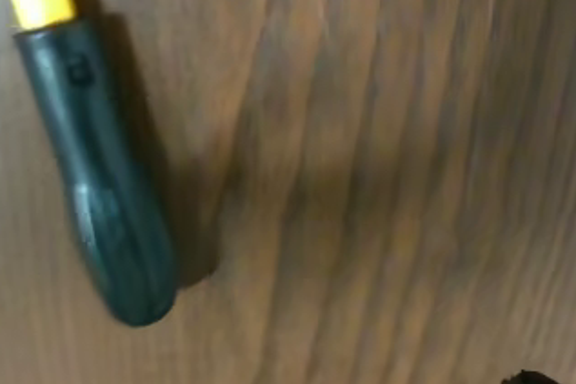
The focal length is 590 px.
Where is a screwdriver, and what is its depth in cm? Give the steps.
Pixel: (119, 217)
Edge pixels: (37, 104), (113, 80)
Size in the image = √((113 − 37)² + (104 − 80)²) = 80 px
Physical size ≈ 1.7 cm
Distance from the camera = focal length × physical size ÷ size in the image = 590 × 1.7 ÷ 80 = 12.5 cm
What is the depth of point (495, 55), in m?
0.145
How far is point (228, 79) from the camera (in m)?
0.144
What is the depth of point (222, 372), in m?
0.179
